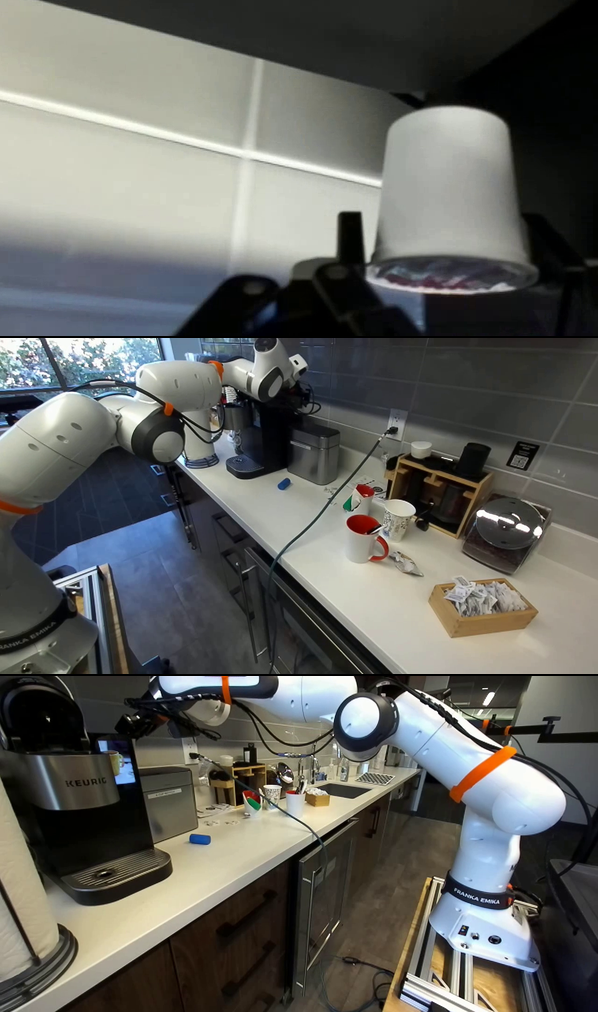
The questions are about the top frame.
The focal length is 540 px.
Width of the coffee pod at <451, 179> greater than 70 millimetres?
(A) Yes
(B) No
B
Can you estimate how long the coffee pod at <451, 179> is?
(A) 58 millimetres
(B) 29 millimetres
A
